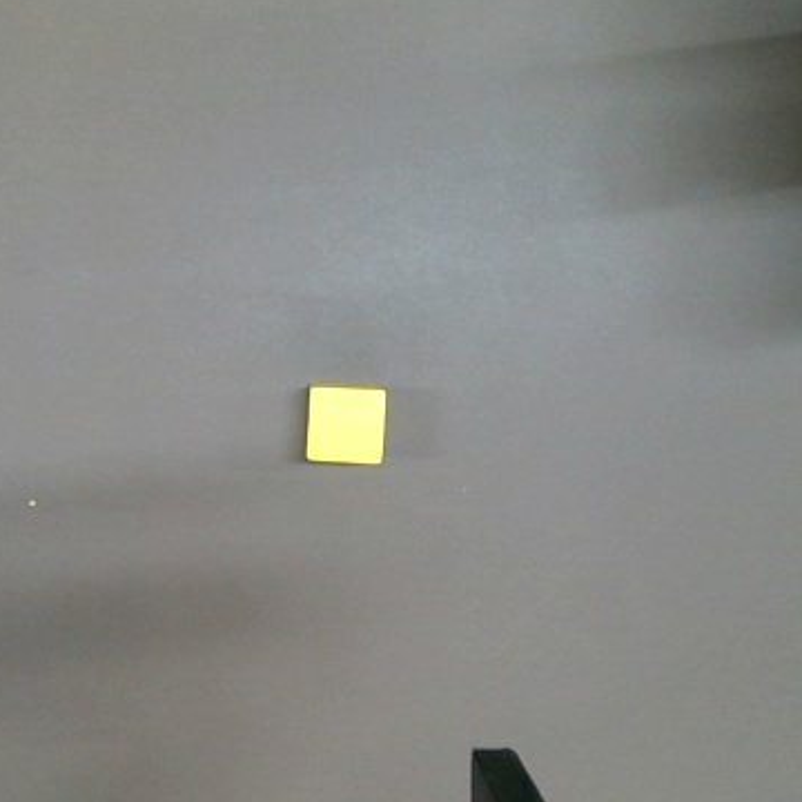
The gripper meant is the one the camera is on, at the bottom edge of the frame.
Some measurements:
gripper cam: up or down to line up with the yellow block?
up
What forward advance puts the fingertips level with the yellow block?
approximately 407mm
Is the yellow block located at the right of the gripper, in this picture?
yes
